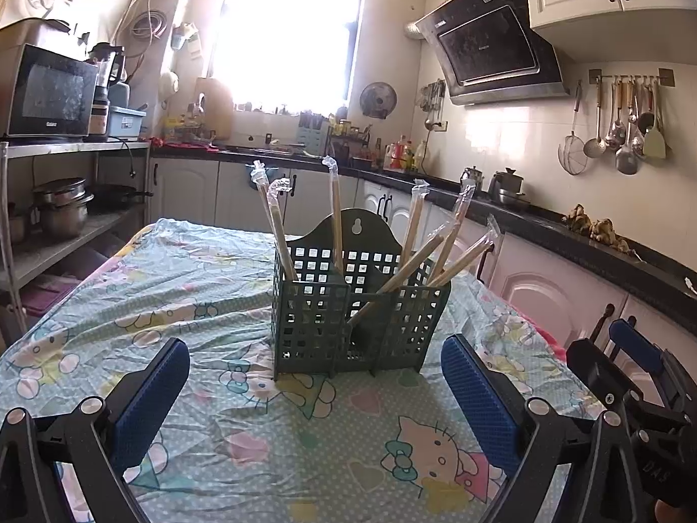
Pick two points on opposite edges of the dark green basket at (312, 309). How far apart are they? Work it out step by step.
Real size ≈ 17.3 cm
Opposite edges: (360, 370), (362, 209)
Size in the image = √((362 − 360)² + (370 − 209)²) = 161 px
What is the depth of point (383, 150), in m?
2.197
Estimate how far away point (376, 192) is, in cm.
154.3
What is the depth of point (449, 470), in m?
0.191
